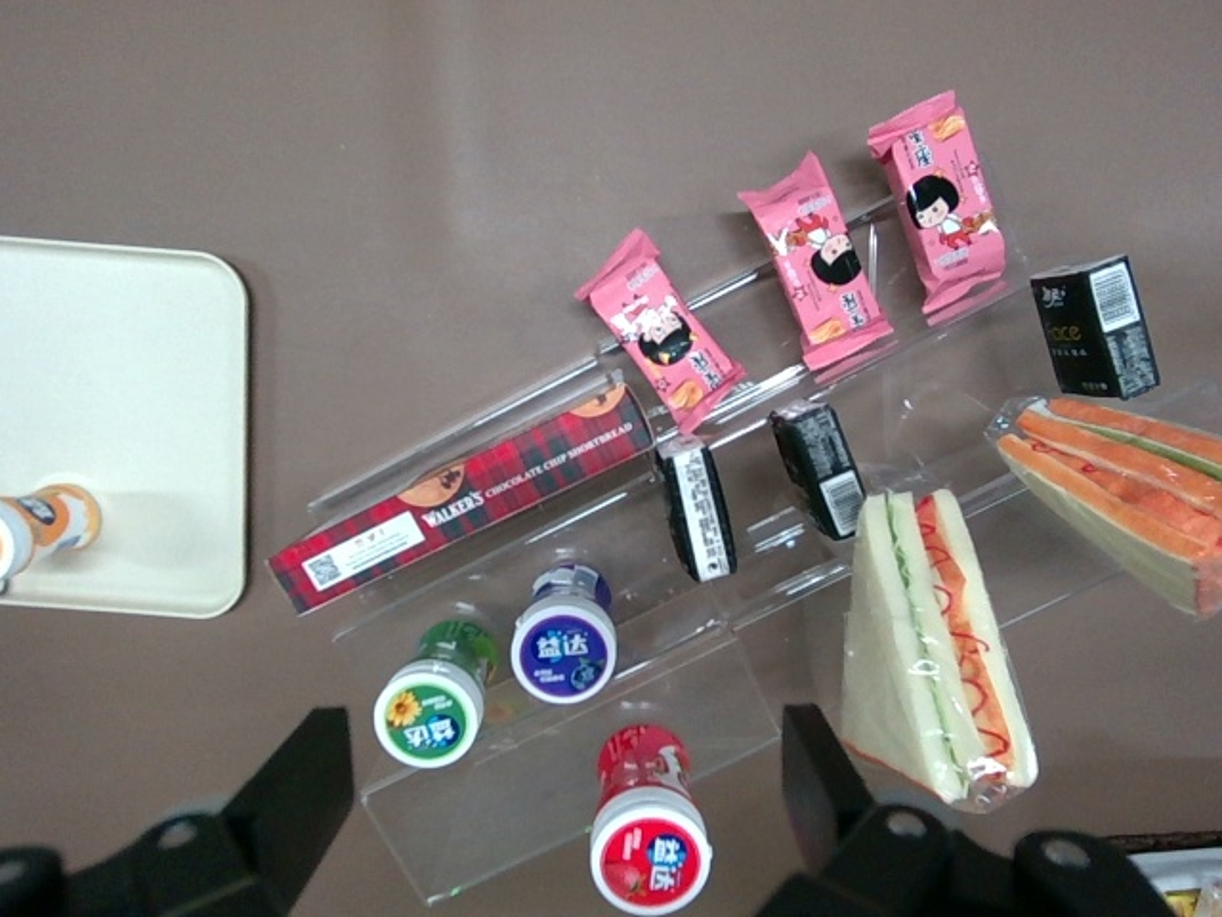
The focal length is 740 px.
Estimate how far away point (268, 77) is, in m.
0.501
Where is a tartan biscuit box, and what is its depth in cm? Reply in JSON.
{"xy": [459, 509], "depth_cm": 43.1}
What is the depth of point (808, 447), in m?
0.395
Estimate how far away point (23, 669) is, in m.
0.559
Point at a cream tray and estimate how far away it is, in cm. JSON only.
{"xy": [115, 423], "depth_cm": 53.1}
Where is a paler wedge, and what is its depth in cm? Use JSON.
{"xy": [936, 640], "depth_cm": 33.8}
